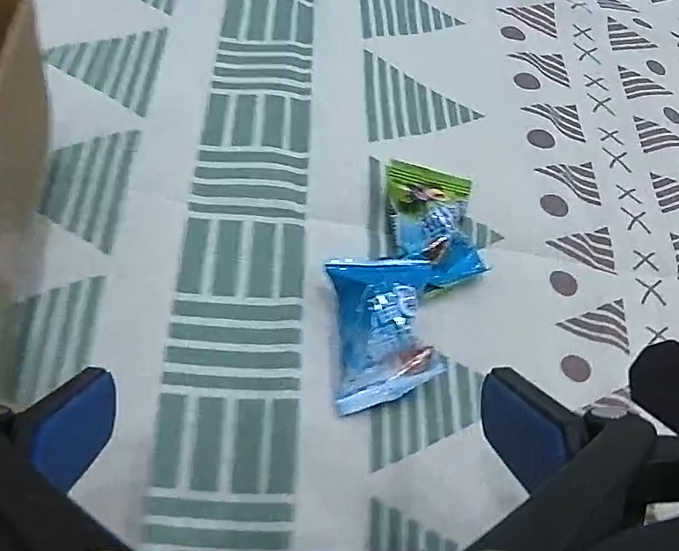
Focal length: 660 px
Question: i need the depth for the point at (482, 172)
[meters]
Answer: 0.333 meters

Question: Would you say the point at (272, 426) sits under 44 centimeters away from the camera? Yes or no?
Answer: Yes

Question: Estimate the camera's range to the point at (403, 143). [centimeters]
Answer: 32.9 centimeters

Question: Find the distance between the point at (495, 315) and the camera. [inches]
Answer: 11.5 inches

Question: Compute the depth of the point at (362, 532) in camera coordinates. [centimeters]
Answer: 22.9 centimeters

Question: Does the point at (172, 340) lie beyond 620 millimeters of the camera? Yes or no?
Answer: No

